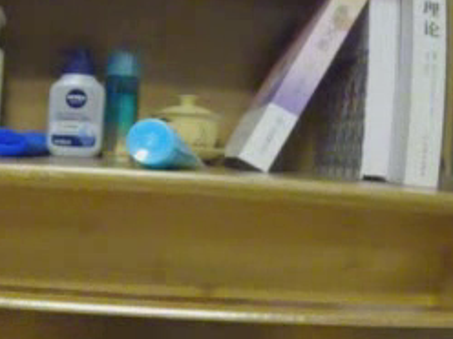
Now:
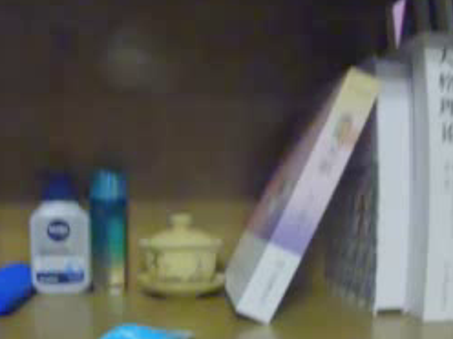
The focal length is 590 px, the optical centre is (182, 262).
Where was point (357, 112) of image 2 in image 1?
[352, 4]
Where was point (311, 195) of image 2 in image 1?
[309, 65]
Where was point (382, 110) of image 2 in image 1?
[374, 9]
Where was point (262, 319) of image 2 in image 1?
[260, 167]
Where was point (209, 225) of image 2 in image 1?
[212, 104]
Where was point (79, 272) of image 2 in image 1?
[91, 138]
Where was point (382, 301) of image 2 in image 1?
[367, 168]
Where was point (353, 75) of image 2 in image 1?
out of view
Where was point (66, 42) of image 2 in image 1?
out of view
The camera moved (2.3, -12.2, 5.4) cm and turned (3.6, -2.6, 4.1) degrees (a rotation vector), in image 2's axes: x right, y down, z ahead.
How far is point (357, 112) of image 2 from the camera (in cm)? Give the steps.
Match in image 1: (352, 4)
Lens distortion: too large to triangulate
Depth by eye: about 44.4 cm
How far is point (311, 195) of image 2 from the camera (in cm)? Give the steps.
Match in image 1: (309, 65)
Lens distortion: too large to triangulate
Depth by eye: about 45.1 cm
